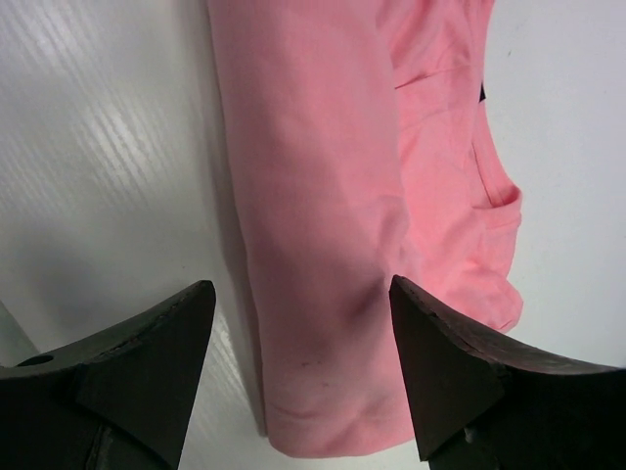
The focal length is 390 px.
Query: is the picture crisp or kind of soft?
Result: it's a bit soft and blurry overall.
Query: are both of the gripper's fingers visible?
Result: yes, both dark fingers show at the bottom of the photo.
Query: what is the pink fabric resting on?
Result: the pink fabric is lying on a pale, smooth surface.
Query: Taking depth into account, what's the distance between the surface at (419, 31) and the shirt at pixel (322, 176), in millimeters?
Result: approx. 136 millimetres
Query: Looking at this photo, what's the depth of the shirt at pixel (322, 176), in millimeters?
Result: approx. 147 millimetres
